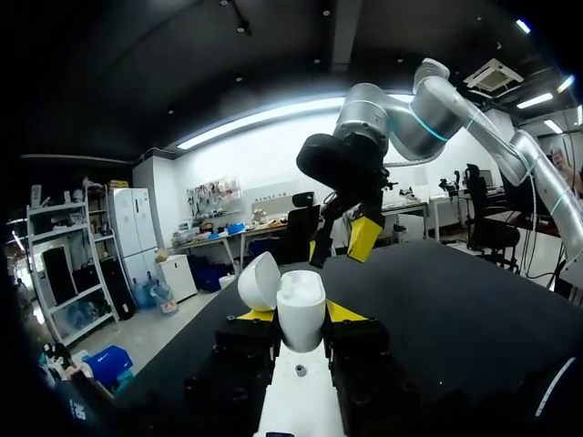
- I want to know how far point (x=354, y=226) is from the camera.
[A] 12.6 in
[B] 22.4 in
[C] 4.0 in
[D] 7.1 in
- D
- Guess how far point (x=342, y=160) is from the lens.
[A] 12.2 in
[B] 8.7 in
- B
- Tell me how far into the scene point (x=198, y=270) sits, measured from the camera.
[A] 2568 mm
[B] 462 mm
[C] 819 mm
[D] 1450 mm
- A
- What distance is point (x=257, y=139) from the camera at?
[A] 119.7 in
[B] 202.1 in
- A
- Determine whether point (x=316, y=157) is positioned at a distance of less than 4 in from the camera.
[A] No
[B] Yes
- A
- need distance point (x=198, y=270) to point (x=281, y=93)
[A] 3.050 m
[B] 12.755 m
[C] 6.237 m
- A
